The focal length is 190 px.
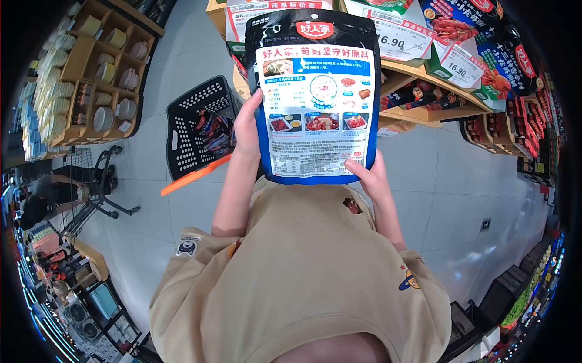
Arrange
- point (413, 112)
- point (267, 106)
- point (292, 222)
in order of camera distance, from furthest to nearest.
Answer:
point (413, 112) > point (292, 222) > point (267, 106)

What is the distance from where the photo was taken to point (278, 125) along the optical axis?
23.7 cm

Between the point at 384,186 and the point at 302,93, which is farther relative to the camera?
the point at 384,186

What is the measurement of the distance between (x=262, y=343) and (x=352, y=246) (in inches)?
6.13

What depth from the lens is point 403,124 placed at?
880mm

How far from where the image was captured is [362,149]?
0.251 meters

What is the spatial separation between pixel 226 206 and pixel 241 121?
0.516 ft

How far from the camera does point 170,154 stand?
77.9 centimetres

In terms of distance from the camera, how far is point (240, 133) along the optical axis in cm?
22.4

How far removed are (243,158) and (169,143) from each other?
2.558 feet

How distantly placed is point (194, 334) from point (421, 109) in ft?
3.191

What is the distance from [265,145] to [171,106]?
0.925 meters

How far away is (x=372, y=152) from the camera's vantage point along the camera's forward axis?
26.3 cm

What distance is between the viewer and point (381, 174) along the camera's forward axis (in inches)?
10.34

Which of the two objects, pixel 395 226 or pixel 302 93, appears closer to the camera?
pixel 302 93

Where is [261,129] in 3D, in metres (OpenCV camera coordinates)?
(-0.037, -0.082, 0.245)

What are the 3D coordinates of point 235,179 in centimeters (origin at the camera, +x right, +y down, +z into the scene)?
(-8.3, -1.4, 28.4)

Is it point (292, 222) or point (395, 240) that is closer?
point (292, 222)

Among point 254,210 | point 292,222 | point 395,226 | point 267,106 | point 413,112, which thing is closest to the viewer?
point 267,106

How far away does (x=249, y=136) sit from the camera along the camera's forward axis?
9.04 inches

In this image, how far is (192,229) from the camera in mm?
316

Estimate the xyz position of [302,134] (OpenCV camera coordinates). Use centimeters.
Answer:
(1.8, -7.1, 23.5)

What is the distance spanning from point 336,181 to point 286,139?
0.103m
